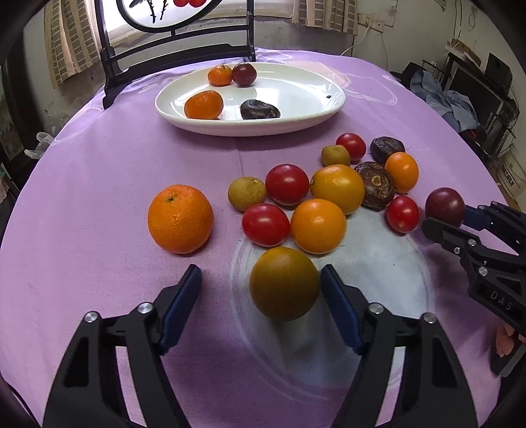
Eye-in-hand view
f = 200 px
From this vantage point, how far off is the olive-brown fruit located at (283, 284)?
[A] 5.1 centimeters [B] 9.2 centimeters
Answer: B
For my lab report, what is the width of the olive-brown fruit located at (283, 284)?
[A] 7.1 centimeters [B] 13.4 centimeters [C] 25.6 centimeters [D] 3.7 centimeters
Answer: D
